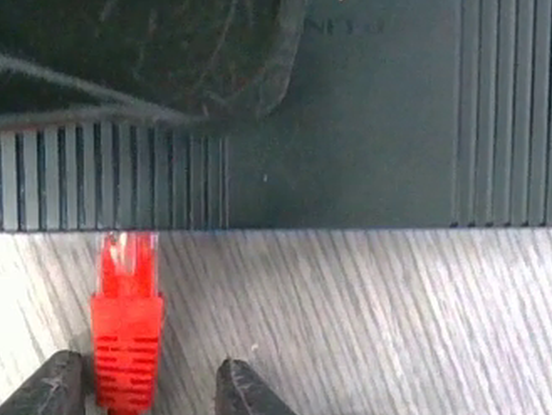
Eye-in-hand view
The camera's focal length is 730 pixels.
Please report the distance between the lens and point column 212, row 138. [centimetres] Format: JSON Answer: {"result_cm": 12.2}
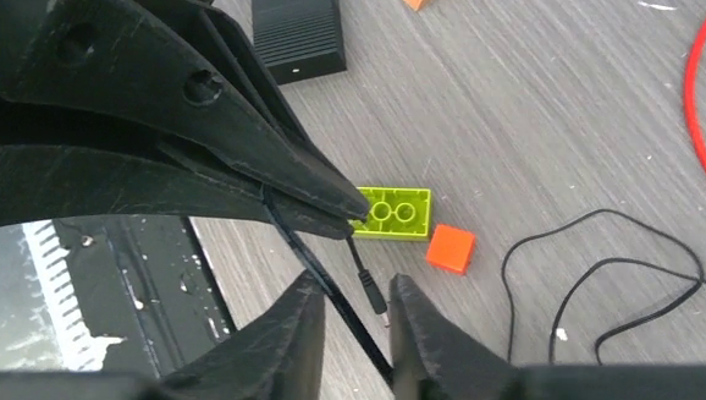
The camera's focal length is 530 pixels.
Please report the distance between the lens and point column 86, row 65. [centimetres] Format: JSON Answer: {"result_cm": 9.1}
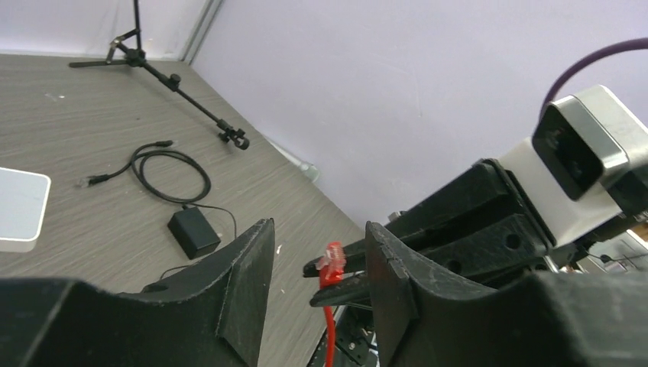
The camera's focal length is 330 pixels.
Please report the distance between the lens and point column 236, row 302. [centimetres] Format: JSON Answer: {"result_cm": 8.3}
